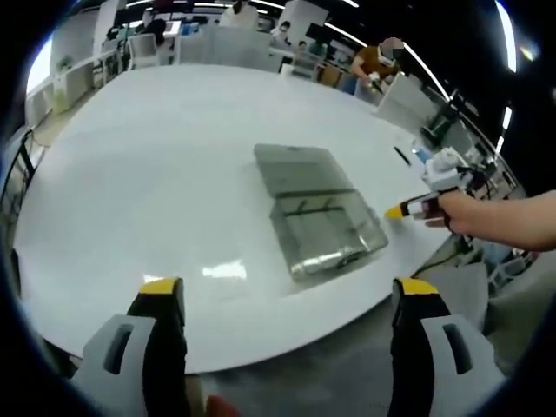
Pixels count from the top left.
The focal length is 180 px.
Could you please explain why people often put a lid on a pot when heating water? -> A lid keeps heat and steam in, so the water comes to a boil faster.
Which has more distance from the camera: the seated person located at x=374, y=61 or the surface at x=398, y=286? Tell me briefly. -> The seated person located at x=374, y=61, I'd say.
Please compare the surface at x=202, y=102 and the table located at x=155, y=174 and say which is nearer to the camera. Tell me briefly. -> The table located at x=155, y=174 sits closer.
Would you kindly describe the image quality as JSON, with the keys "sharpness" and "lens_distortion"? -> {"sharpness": "somewhat blurry", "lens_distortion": "strong fisheye curve"}
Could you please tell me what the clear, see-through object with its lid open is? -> It is a transparent plastic box with a hinged lid.
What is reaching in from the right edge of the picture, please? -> It is a person's bare arm, with the hand holding a tool that has a yellow tip.
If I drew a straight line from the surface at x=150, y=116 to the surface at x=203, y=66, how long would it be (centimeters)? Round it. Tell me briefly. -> Close to 64 centimeters.
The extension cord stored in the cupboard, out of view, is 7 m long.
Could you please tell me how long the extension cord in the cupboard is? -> It is 7 m long.
